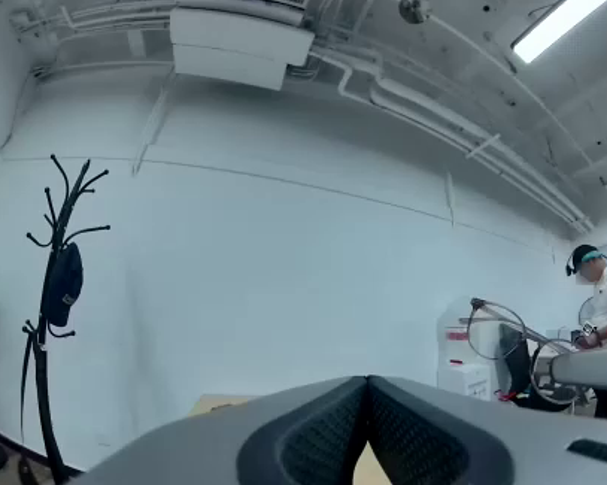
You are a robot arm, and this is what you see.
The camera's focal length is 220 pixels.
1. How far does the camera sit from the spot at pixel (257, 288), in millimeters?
Approximately 1571 millimeters.
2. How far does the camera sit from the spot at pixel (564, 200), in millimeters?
Approximately 2035 millimeters.
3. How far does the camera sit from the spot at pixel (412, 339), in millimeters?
Approximately 1612 millimeters.
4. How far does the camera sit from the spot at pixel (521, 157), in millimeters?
Approximately 1801 millimeters.
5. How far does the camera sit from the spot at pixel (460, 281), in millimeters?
Approximately 1884 millimeters.
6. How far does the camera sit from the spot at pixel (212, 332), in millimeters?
Approximately 1430 millimeters.
